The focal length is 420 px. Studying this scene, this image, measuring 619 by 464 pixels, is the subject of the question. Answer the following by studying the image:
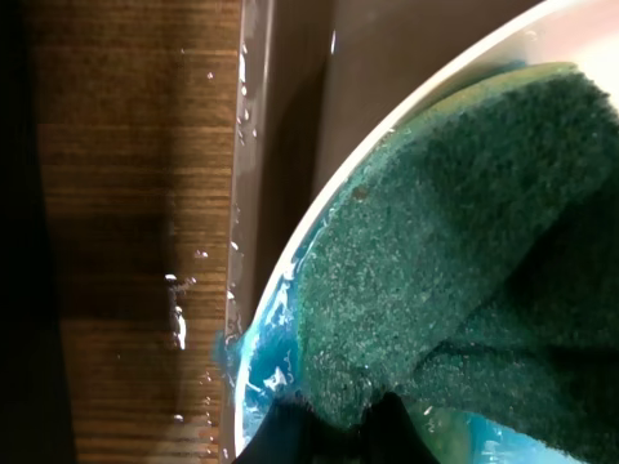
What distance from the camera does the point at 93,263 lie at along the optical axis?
0.099 meters

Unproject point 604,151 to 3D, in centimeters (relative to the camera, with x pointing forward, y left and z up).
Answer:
(8.4, -6.3, 1.7)

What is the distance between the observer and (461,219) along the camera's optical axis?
0.079 meters

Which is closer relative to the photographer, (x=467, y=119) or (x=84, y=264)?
(x=467, y=119)

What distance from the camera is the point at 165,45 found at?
3.29 inches

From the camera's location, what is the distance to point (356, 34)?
8.1cm

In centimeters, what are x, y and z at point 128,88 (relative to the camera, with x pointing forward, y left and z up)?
(8.6, 3.6, 2.9)

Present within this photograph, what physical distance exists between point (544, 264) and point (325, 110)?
0.191ft

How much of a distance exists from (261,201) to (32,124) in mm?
49

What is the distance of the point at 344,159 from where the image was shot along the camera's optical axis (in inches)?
3.41

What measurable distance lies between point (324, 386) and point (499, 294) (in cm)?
4.0

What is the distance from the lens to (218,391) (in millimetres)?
109

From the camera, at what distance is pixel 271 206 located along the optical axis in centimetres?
9.1

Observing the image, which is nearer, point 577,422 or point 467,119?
point 467,119

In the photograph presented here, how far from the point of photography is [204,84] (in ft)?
0.282

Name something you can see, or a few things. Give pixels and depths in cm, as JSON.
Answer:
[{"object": "green sponge", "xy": [494, 258], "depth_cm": 8.1}, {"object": "wooden table", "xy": [133, 193], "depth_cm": 9.3}]
